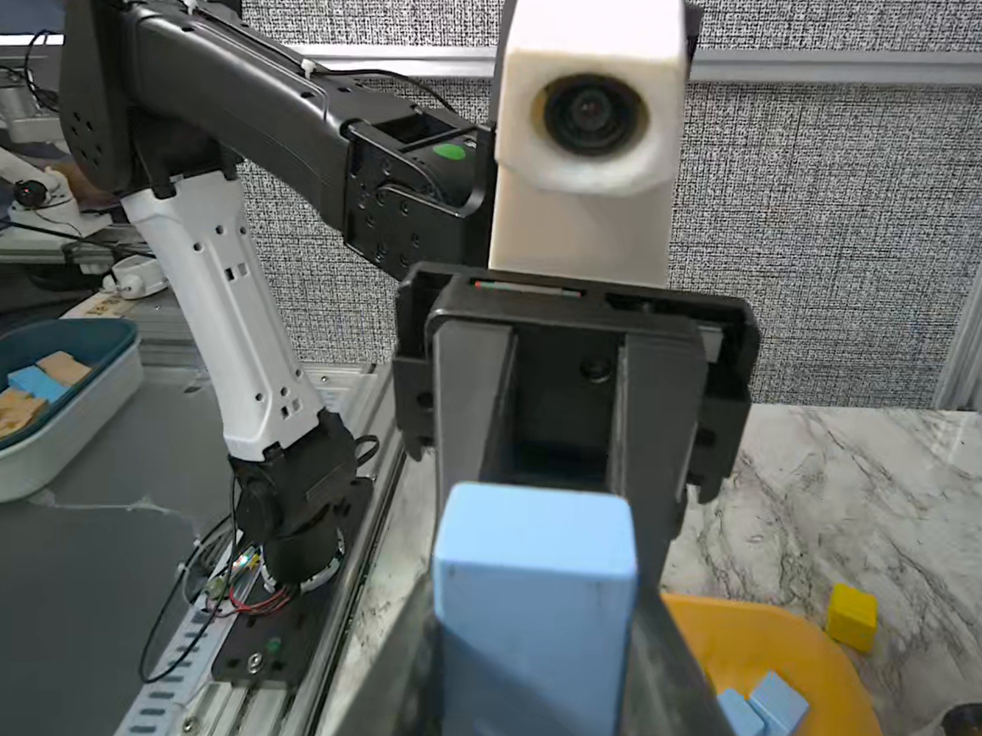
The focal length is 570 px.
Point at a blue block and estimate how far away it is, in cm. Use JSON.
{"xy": [534, 565], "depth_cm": 7.9}
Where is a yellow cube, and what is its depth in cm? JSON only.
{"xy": [851, 614], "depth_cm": 47.0}
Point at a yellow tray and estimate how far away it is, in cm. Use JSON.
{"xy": [749, 639], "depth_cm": 42.9}
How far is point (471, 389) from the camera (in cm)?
14.1
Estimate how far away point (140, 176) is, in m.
0.367
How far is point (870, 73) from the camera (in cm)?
64.6
